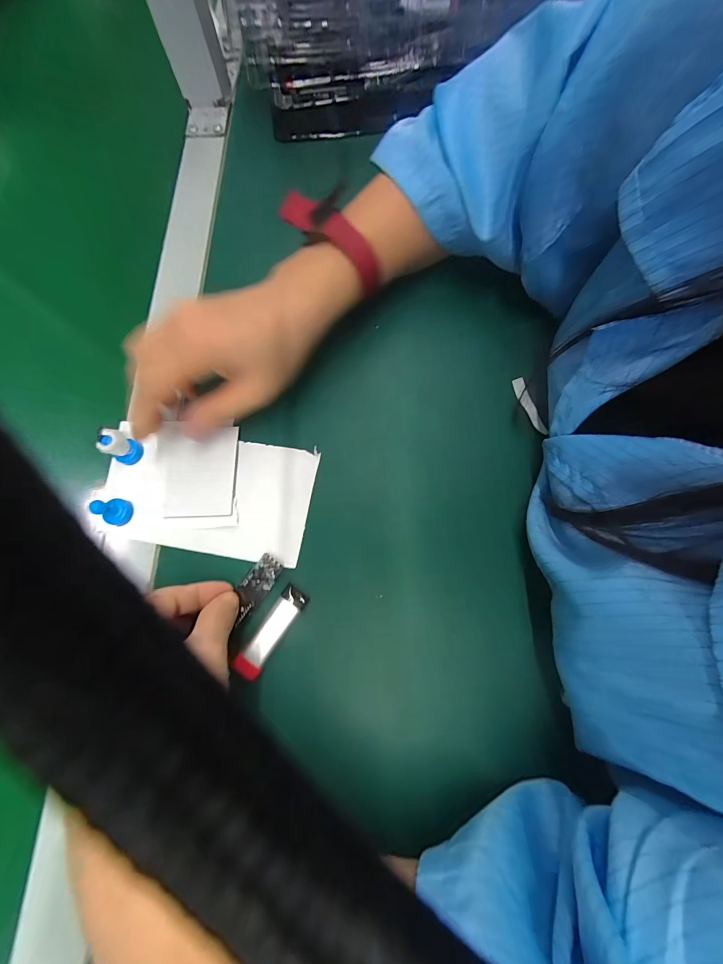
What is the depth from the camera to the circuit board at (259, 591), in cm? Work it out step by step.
Opposite edges: (282, 564), (235, 626)
Actual size across the line of sight ~ 5.0 cm
Size in pixels = sqrt((282 - 235)**2 + (626 - 564)**2) = 78 px
Focal length ~ 330 px
Distance from the camera = focal length * actual size / size in pixels = 330 * 5.0 / 78 = 21.2 cm
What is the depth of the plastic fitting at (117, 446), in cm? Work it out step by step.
Opposite edges: (97, 434), (142, 458)
Actual size across the line of sight ~ 3.5 cm
Size in pixels = sqrt((142 - 97)**2 + (458 - 434)**2) = 51 px
Distance from the camera = focal length * actual size / size in pixels = 330 * 3.5 / 51 = 22.6 cm
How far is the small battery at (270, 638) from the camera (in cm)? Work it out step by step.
Opposite edges: (298, 590), (240, 676)
Actual size across the line of sight ~ 6.2 cm
Size in pixels = sqrt((298 - 240)**2 + (676 - 590)**2) = 104 px
Distance from the camera = focal length * actual size / size in pixels = 330 * 6.2 / 104 = 19.7 cm
